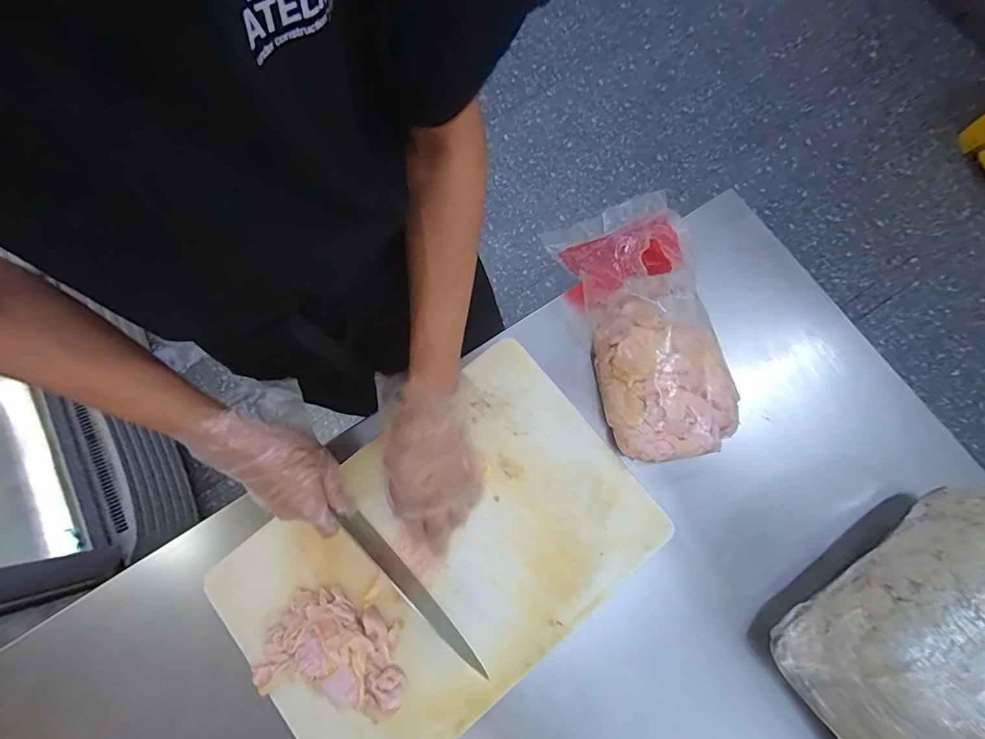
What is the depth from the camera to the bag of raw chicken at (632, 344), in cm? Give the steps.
Edge pixels: (606, 210), (690, 458)
Actual size across the view ≈ 30.3 cm
Apparent size = sqrt((690 - 606)^2 + (458 - 210)^2) = 262 px
Focal length ≈ 440 px
Depth = focal length * actual size / apparent size = 440 * 30.3 / 262 = 50.9 cm
